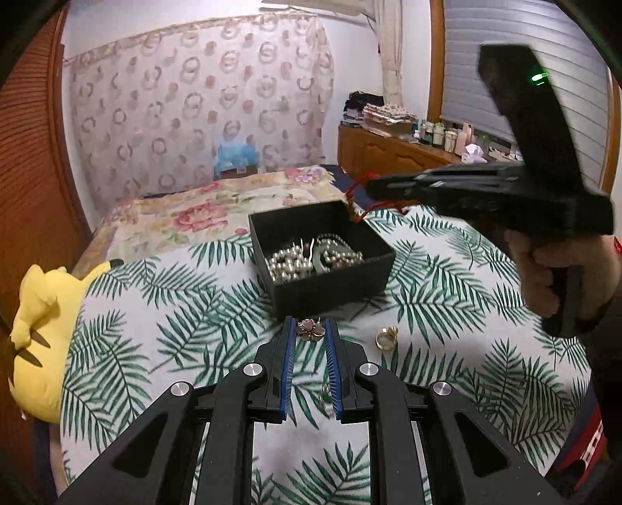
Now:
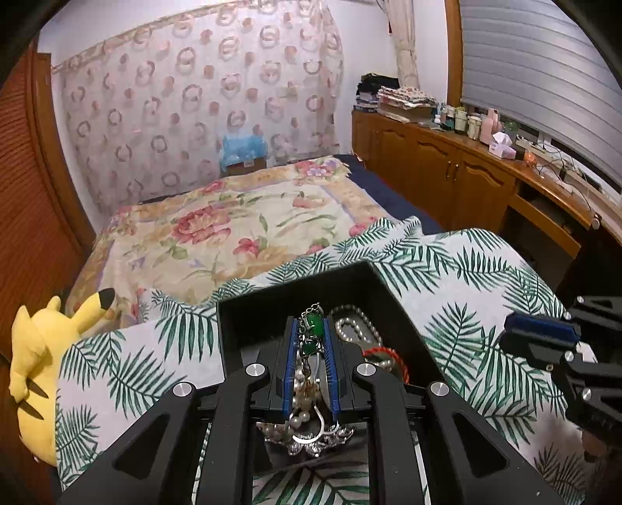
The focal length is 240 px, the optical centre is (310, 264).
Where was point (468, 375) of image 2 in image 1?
[416, 277]
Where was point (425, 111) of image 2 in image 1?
[406, 126]
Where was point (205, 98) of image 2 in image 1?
[205, 106]
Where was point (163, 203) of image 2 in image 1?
[164, 199]
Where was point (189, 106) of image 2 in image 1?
[190, 113]
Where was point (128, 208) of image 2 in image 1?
[130, 201]
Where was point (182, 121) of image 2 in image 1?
[182, 126]
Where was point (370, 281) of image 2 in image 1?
[342, 212]
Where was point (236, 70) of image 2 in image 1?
[235, 82]
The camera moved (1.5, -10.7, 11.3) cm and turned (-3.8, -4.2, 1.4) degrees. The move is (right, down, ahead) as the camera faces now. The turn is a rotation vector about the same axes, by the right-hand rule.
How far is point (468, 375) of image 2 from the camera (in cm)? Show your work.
In image 1: (416, 277)
Lens distortion: too large to triangulate
Depth ≈ 16.6 cm
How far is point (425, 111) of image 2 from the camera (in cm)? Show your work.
In image 1: (406, 126)
Lens distortion: too large to triangulate
Depth ≈ 125.4 cm
